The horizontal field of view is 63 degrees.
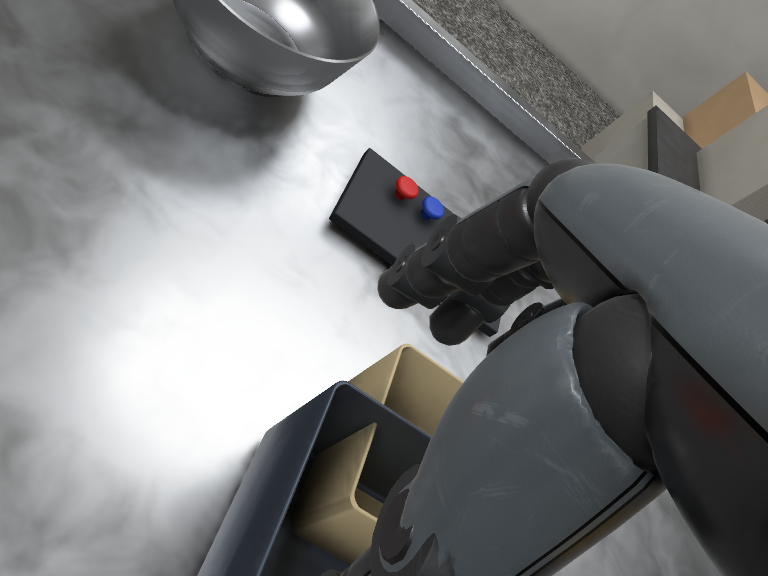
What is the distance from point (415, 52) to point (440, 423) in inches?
34.10

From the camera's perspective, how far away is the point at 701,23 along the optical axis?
125.03 inches

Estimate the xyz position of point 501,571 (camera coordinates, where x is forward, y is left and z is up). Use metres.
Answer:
(0.094, -0.018, -0.043)

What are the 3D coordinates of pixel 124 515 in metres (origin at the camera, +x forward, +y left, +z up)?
(0.406, 0.168, -0.148)

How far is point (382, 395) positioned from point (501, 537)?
0.364 metres

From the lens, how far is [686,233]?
0.282ft

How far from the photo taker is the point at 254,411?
0.492 metres

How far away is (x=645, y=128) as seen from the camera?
5.946 feet

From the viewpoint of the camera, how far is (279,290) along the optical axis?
0.560m

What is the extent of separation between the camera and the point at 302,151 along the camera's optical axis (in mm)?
662

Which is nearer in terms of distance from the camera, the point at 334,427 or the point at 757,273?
the point at 757,273

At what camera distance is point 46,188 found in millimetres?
480

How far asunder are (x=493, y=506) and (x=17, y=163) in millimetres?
501

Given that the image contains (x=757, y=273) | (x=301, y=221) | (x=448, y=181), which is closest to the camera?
(x=757, y=273)

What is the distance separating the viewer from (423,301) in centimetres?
19.8

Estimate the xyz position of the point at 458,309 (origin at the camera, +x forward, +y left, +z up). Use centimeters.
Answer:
(21.1, -2.5, -0.7)

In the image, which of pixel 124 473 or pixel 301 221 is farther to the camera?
pixel 301 221

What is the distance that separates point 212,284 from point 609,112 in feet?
11.472

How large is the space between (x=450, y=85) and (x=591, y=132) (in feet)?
8.645

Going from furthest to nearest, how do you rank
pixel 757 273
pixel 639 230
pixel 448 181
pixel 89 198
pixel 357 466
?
pixel 448 181
pixel 89 198
pixel 357 466
pixel 639 230
pixel 757 273

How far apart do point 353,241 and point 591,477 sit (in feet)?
1.862

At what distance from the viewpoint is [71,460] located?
1.324 ft
